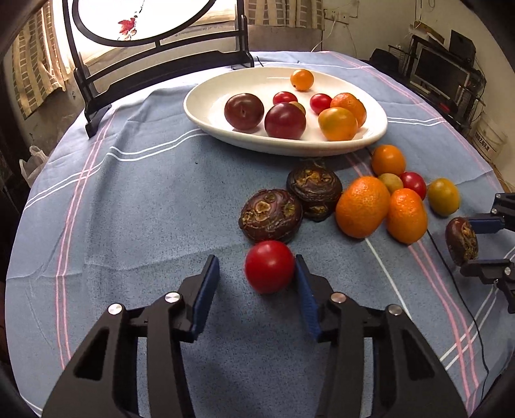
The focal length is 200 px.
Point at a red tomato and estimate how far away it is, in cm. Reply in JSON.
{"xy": [268, 270], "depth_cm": 9.9}
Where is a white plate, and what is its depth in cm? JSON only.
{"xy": [209, 106], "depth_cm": 23.1}
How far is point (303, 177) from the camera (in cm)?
14.1
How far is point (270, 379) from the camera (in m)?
0.081
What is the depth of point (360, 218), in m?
0.110
